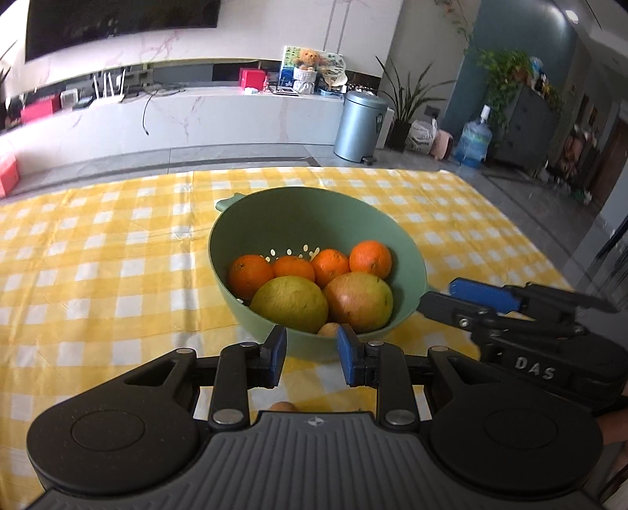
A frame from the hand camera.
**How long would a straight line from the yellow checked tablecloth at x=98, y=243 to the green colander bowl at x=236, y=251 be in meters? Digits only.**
0.20

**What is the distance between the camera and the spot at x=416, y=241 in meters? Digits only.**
0.44

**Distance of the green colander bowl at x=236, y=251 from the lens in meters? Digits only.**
0.29

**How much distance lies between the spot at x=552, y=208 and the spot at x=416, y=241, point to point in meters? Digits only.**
2.99

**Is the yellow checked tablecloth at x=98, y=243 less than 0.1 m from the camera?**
No.

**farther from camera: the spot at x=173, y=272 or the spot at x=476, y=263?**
spot at x=476, y=263

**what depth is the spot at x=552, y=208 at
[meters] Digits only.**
2.26

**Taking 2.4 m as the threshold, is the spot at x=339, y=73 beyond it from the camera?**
No.

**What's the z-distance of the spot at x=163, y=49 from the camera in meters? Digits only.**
1.18

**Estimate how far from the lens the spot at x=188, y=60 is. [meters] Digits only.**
1.33

